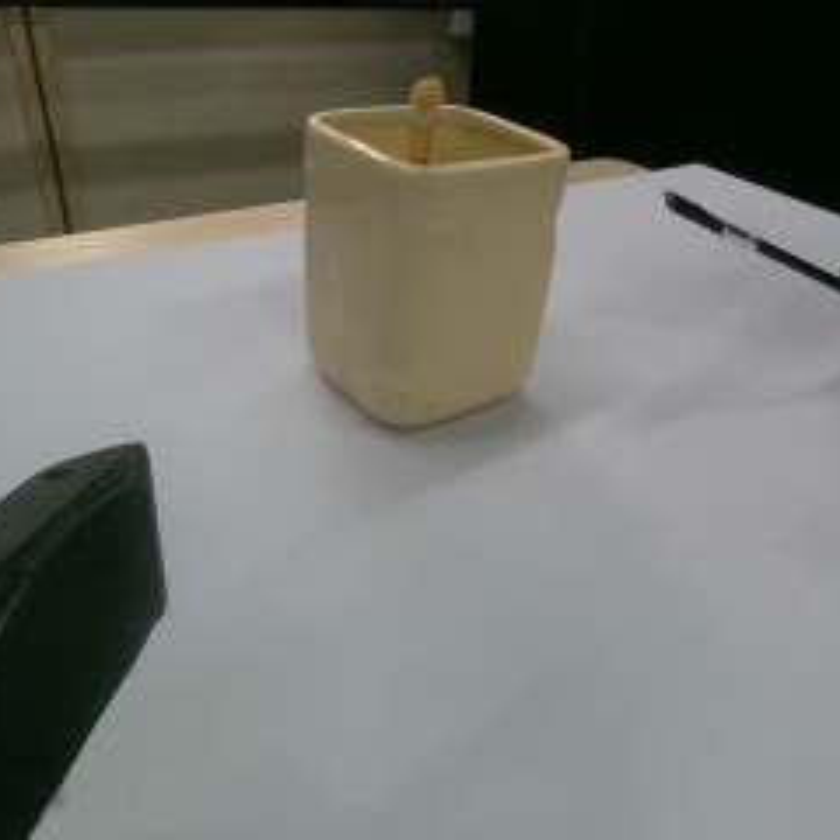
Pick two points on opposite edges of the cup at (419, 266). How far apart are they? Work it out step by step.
Physical span ≈ 9.8 cm
Endpoints: (306, 266), (551, 266)
Span in the image = 551 - 306 = 245 px
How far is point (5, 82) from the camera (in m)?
1.25
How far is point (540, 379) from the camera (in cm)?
35.8
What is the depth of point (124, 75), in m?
1.37
